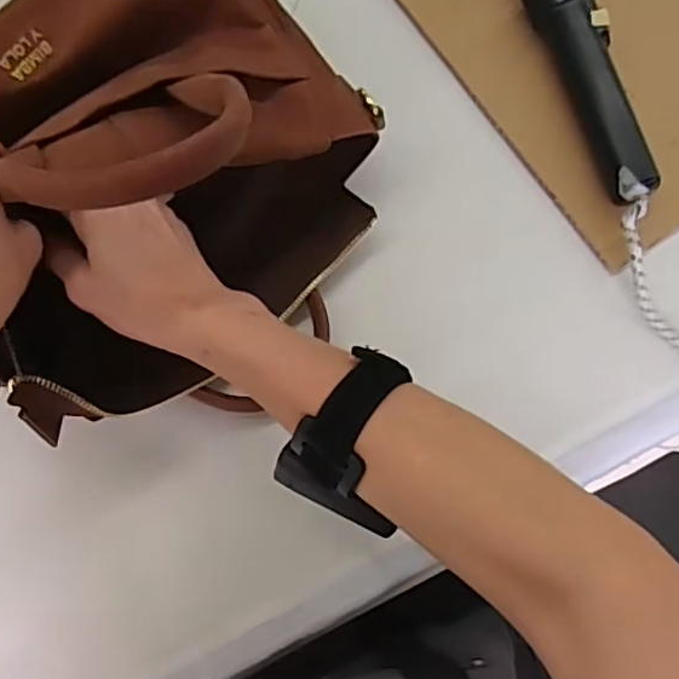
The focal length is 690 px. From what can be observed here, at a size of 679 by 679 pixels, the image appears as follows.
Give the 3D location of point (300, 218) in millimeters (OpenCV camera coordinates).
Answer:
(-28, -73, 459)

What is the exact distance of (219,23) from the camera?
0.409 metres

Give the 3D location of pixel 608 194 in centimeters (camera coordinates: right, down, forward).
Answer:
(17.2, -8.8, 48.1)

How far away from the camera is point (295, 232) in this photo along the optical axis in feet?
1.492

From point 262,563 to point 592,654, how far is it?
0.249 meters

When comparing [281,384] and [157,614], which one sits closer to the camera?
[281,384]

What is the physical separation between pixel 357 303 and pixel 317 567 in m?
0.174

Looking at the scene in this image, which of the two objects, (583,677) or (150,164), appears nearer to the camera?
(583,677)

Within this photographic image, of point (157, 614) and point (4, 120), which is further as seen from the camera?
point (157, 614)

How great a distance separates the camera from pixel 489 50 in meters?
0.522

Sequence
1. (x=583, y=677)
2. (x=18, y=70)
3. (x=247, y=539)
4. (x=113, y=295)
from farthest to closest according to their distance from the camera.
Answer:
(x=247, y=539)
(x=18, y=70)
(x=113, y=295)
(x=583, y=677)

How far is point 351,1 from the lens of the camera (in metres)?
0.533

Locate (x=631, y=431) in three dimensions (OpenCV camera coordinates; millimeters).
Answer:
(192, 66, 467)

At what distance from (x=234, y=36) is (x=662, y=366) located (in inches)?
13.07

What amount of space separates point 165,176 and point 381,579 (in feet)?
0.907

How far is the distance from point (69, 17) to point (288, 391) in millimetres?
246

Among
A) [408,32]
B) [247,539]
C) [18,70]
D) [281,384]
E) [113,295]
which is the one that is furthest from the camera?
[408,32]

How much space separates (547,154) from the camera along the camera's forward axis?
0.499 metres

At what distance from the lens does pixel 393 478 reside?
0.278m

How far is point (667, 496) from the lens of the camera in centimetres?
157.0

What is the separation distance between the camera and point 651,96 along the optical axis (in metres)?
0.526

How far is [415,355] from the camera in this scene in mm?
463

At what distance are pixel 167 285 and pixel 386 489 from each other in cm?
14.2
